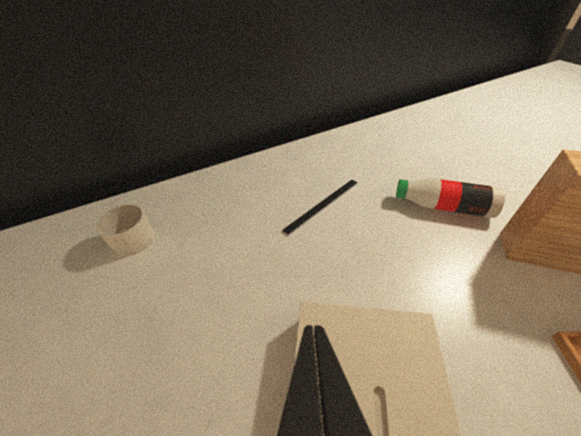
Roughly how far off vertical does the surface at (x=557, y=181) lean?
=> 0 degrees
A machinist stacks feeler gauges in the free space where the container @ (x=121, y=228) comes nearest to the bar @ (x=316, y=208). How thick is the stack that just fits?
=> 0.196 metres
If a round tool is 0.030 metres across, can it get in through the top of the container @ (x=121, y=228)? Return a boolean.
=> true
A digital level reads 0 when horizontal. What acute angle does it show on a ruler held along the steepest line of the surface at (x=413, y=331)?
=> 0 degrees
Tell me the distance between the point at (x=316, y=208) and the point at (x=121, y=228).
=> 0.306 metres
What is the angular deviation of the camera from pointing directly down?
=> 44 degrees
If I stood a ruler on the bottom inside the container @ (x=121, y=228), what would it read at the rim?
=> 0.038 metres
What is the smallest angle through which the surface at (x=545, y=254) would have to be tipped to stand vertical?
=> 0 degrees
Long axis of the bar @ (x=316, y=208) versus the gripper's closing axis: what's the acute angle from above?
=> 44 degrees
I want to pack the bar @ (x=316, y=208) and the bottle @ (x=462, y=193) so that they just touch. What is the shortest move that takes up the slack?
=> 0.066 metres
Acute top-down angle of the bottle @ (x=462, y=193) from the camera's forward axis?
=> 71 degrees
